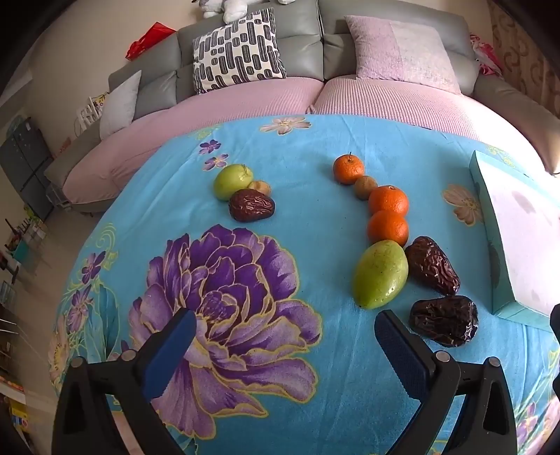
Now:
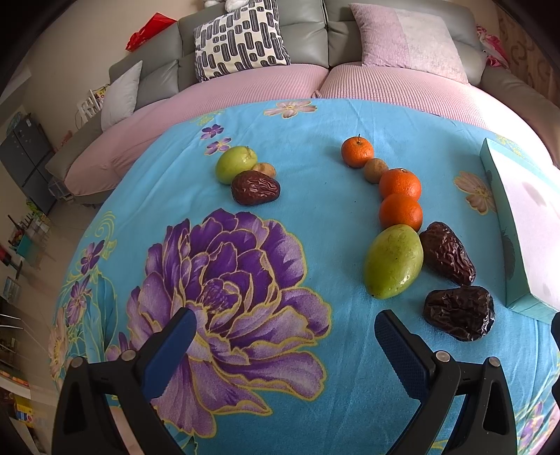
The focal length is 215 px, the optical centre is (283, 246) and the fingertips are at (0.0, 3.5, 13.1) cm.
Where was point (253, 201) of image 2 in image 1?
[249, 217]
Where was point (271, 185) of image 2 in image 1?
[266, 203]
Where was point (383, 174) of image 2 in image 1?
[372, 191]
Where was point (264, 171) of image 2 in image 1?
[260, 189]
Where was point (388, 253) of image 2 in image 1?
[374, 267]
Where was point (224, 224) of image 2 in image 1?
[222, 239]
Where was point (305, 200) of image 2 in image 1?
[299, 216]
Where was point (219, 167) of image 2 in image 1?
[217, 184]
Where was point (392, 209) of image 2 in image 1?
[379, 225]
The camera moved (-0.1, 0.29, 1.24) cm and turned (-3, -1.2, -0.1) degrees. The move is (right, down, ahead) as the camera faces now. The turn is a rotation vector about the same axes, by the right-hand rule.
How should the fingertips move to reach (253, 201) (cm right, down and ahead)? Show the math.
In image 1: (249, 217)
Lens distortion: small
With the camera's turn undone = (249, 217) rotated by (3, 1.2, 0.1) degrees = (253, 205)
Shift in y = 205 - 201 = 4 px, too small to triangulate
Depth by eye ≈ 18.8 cm
Right of the camera ≈ -2.7 cm
Down from the camera ≈ -4.1 cm
Offset = (right, down, depth) - fingertips = (-2.7, -4.1, 18.8) - (0.0, 3.5, 13.1) = (-2.7, -7.6, 5.7) cm
Between the fingers? no
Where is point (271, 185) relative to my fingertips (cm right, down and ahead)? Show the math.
In image 1: (266, 203)
Lens distortion: small
With the camera's turn undone = (266, 203) rotated by (3, 1.2, 0.1) degrees = (270, 191)
Shift in y = 191 - 185 = 6 px, too small to triangulate
Depth by eye ≈ 18.7 cm
Right of the camera ≈ -1.1 cm
Down from the camera ≈ -5.5 cm
Offset = (right, down, depth) - fingertips = (-1.1, -5.5, 18.7) - (0.0, 3.5, 13.1) = (-1.1, -9.0, 5.6) cm
Between the fingers? no
